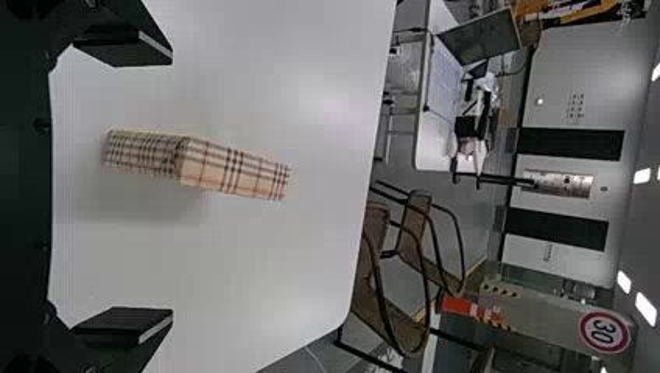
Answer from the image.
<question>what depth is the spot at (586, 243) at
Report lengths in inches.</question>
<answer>around 337.4 inches</answer>
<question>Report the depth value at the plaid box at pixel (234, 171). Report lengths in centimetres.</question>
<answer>around 24.4 centimetres</answer>
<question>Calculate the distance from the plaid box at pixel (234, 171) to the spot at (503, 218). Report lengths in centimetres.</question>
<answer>around 1065.7 centimetres</answer>
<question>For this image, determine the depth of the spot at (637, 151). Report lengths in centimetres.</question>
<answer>around 798.9 centimetres</answer>
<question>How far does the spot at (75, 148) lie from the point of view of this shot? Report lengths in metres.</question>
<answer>around 0.248 metres</answer>
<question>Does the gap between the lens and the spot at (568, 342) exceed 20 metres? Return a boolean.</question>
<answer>false</answer>
